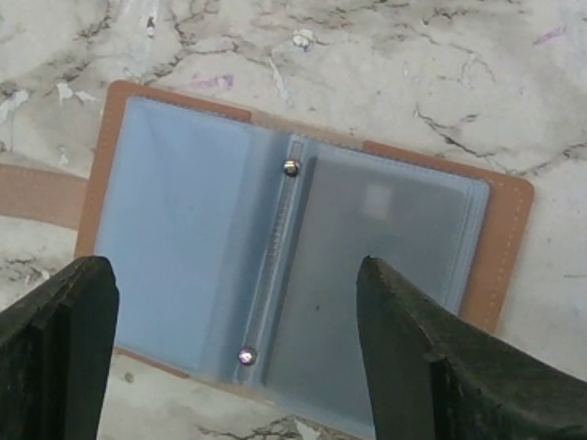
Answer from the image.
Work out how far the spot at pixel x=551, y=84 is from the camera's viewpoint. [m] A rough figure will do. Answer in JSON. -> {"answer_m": 0.23}
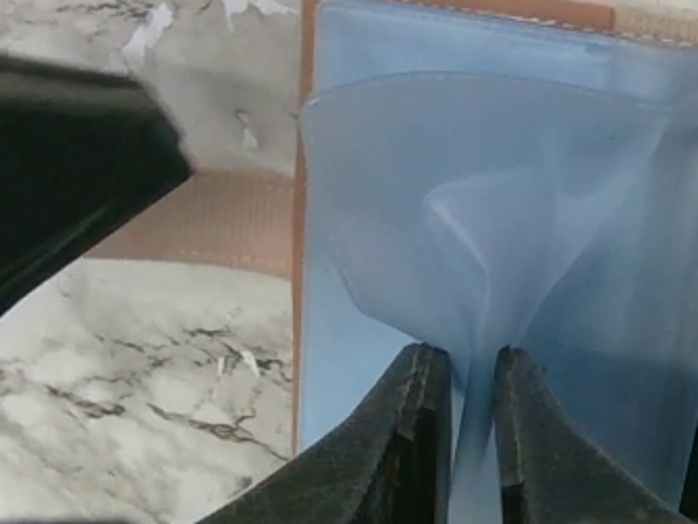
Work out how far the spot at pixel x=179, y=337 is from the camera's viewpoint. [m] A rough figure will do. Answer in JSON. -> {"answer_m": 0.22}
